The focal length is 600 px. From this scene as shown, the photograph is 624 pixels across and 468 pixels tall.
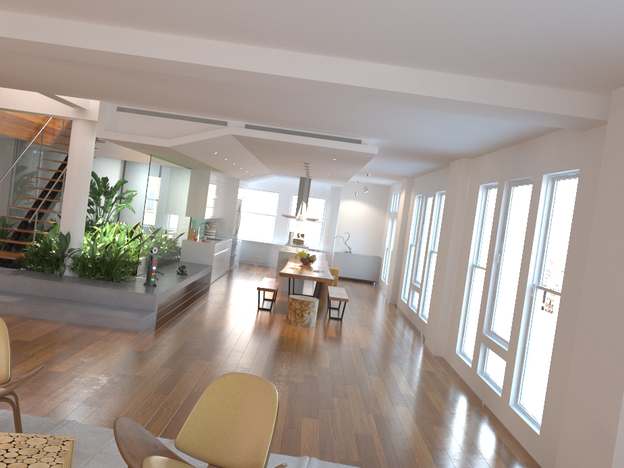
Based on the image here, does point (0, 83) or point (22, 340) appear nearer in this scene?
point (22, 340)

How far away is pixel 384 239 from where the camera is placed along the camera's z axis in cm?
1622

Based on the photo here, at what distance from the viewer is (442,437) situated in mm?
4973

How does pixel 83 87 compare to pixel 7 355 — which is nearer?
pixel 7 355

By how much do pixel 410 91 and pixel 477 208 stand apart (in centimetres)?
364

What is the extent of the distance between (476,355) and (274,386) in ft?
12.7

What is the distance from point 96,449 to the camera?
389 centimetres

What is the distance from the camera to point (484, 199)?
7.42 metres

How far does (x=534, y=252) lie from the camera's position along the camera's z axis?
17.7 feet

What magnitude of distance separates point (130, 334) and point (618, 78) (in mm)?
5718

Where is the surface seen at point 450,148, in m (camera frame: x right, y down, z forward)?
(1.67, -1.04, 7.19)

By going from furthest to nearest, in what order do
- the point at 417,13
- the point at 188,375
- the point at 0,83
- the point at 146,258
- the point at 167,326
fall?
1. the point at 146,258
2. the point at 167,326
3. the point at 0,83
4. the point at 188,375
5. the point at 417,13

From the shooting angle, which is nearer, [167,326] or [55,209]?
[167,326]

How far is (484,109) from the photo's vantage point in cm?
433

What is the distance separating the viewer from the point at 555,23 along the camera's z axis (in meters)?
2.93

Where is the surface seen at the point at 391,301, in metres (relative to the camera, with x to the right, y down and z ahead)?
(1.72, 1.45, 12.85)

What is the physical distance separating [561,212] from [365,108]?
1.93 meters

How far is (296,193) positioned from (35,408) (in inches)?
516

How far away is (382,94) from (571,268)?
1.95 m

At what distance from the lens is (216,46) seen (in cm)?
413

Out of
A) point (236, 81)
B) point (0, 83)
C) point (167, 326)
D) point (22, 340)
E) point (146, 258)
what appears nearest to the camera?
point (236, 81)

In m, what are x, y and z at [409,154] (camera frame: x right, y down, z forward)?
(1.37, -1.12, 8.37)

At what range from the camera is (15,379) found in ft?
16.5
